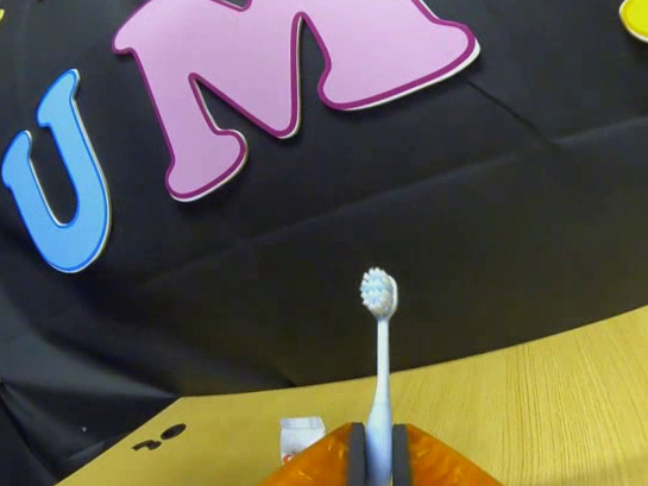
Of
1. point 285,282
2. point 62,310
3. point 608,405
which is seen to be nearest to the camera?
point 608,405

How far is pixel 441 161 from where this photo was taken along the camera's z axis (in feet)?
1.040

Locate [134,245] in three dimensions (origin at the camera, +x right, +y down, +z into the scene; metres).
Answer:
(-0.261, 0.001, 0.480)

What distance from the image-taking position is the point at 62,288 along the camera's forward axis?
58.2cm

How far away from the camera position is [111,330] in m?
0.606

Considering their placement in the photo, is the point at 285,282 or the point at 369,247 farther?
the point at 285,282

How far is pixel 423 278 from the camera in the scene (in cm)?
37.2

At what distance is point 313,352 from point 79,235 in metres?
0.408

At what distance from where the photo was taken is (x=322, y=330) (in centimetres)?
44.8

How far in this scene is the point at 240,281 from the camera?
449 mm

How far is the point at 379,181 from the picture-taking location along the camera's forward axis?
0.343 meters

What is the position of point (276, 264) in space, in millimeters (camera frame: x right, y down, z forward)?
(-53, 27, 421)

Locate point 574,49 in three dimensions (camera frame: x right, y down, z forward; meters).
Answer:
(0.206, -0.195, 0.234)

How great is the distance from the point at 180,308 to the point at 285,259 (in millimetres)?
209

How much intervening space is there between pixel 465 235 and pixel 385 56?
0.201m

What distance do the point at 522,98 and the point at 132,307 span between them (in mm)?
604

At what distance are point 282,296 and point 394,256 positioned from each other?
148mm

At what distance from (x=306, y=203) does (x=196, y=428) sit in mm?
449

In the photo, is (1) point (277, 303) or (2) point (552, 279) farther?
(1) point (277, 303)

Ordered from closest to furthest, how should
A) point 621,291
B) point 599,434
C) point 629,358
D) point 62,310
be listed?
point 599,434
point 629,358
point 621,291
point 62,310

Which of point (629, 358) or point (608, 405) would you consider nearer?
point (608, 405)

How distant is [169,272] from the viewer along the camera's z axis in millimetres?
482

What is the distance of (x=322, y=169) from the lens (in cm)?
35.7
